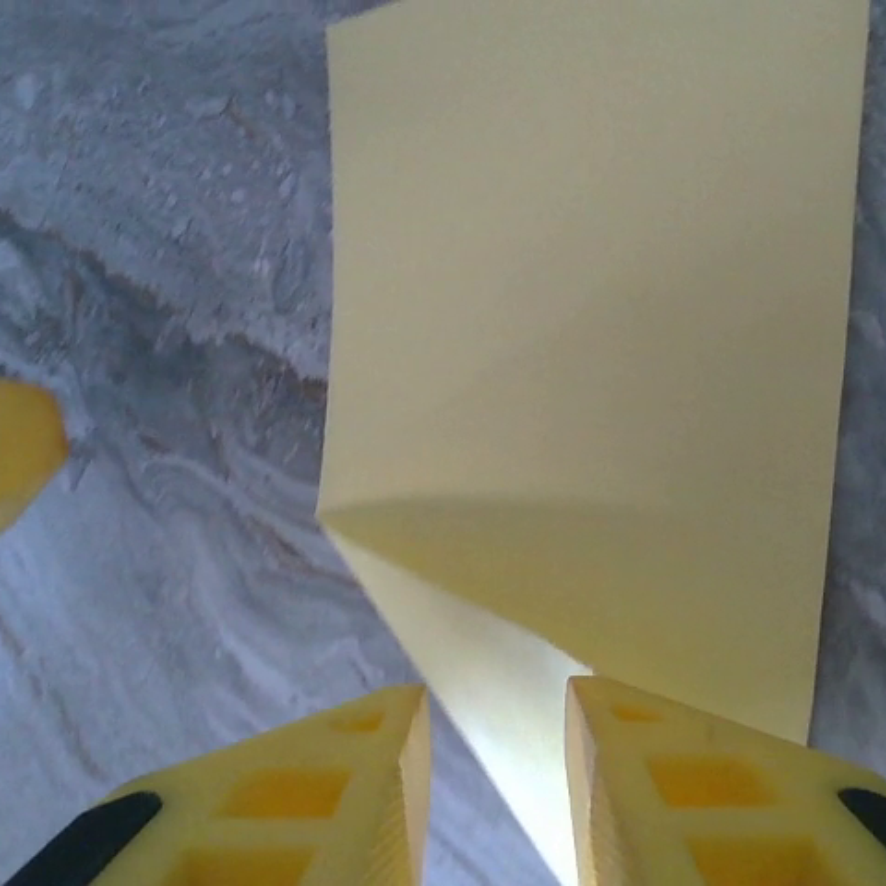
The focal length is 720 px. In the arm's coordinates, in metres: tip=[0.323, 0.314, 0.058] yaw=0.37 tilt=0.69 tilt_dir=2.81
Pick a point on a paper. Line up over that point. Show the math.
Paper: pixel (593, 194)
Where the gripper would land: (616, 639)
Gap right in the picture ≈ -0.002 m
Gap up in the picture ≈ 0.077 m
Picture right, in the arm's axes = (cos(yaw), sin(yaw)) = (cos(0.37), sin(0.37)) = (0.932, 0.362)
Picture up, in the arm's axes = (-sin(yaw), cos(yaw)) = (-0.362, 0.932)
Move = gap right × picture right + gap up × picture up = -0.002 × (0.932, 0.362) + 0.077 × (-0.362, 0.932) = (-0.030, 0.071) m
New position = tip + move = (0.323, 0.314) + (-0.030, 0.071) = (0.293, 0.385) m
Length of the move = √((-0.030)² + 0.071²) = 0.077 m
Lined up before moving (within 0.02 m)? 0.077 ≥ 0.02, so no
